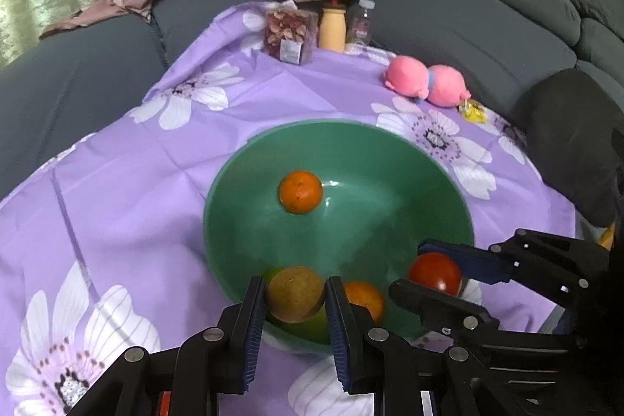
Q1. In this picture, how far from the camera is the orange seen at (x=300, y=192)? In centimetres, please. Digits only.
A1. 25.1

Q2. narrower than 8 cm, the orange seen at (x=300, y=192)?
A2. Yes.

